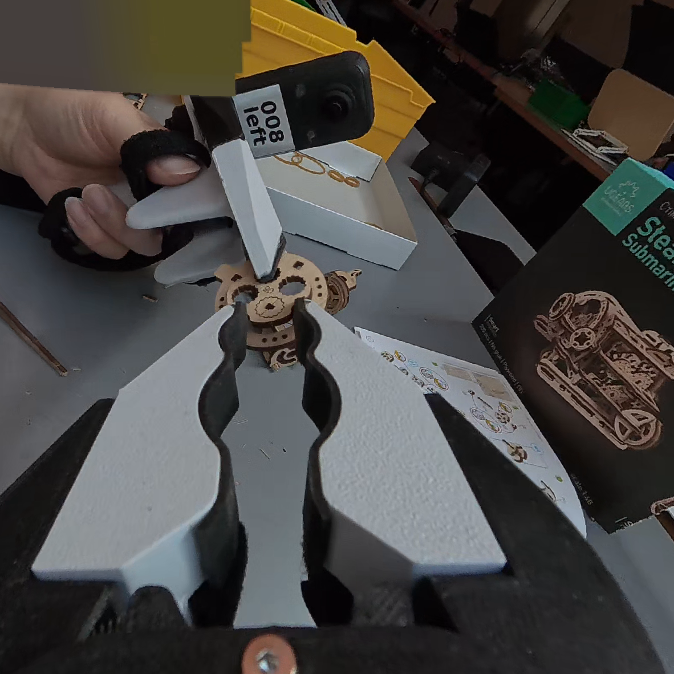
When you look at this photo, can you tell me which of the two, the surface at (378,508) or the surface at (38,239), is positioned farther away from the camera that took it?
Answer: the surface at (38,239)
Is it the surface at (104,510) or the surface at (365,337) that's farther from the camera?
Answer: the surface at (365,337)
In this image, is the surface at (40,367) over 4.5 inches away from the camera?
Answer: yes
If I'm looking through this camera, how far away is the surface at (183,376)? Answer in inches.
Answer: 3.8 inches
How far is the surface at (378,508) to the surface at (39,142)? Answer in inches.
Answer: 10.5 inches
